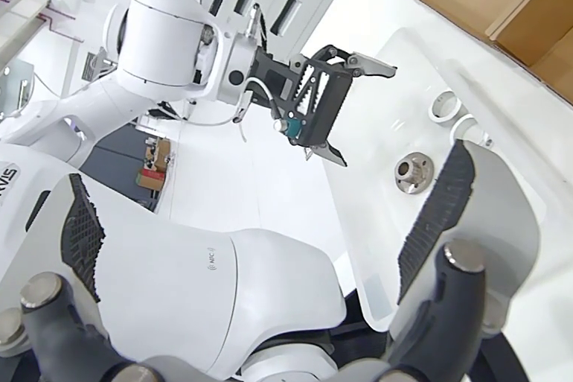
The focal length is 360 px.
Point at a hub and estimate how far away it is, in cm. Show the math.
Location: (416, 170)
Edge pixels: (414, 153), (414, 194)
Span in the image = 194 − 153 = 41 px
True span ≈ 5.4 cm
Depth = focal length × true span ÷ span in the image = 360 × 5.4 ÷ 41 = 47.4 cm
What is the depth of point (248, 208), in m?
2.829
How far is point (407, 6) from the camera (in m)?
0.596
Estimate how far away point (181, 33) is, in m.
0.339
